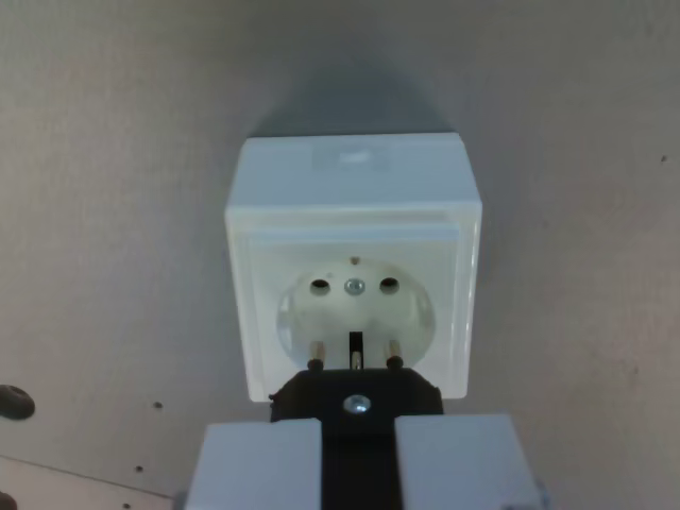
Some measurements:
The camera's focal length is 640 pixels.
(1) Is the spot at pixel x=193, y=337 at less than 30 cm from the camera? Answer yes or no.
Solution: yes
(2) Report the depth value at the spot at pixel x=187, y=222. Answer in a sentence.
Solution: In camera coordinates, the spot at pixel x=187, y=222 has a depth of 20.2 cm.
(3) Tell me the distance from the viewpoint to the spot at pixel x=317, y=203. Answer in a sentence.
Solution: From where the picture was taken, the spot at pixel x=317, y=203 is about 14.9 cm away.
(4) Determine whether the spot at pixel x=355, y=204 or the spot at pixel x=199, y=395 is closer to the camera. Answer in a sentence.
Solution: Checking the spot at pixel x=355, y=204 against the spot at pixel x=199, y=395, the one with less depth is the spot at pixel x=355, y=204.
(5) Quick check: how far is the spot at pixel x=193, y=337 from the spot at pixel x=199, y=395? Answer in a sentence.
Solution: The vector from the spot at pixel x=193, y=337 to the spot at pixel x=199, y=395 has a length of 2.7 cm.
